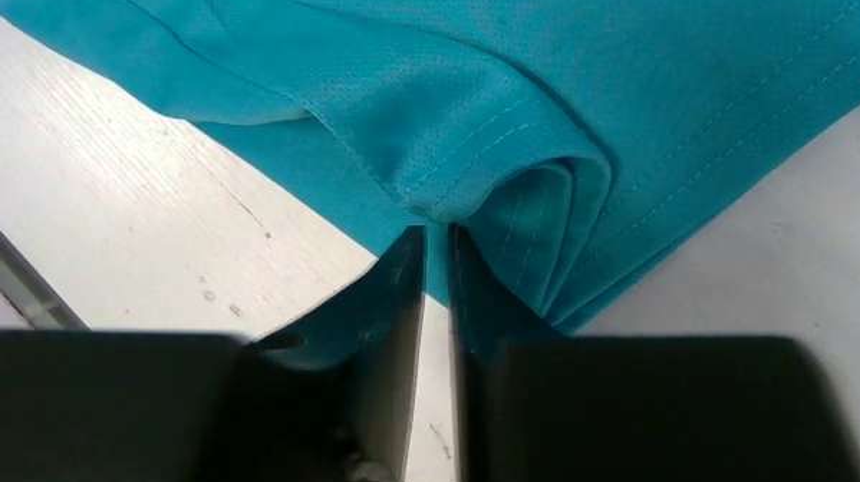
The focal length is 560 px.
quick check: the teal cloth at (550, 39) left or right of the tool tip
right
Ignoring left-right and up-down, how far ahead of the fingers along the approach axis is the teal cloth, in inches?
1.4in
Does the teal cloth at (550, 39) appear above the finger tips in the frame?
yes
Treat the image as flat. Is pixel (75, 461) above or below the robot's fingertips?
below
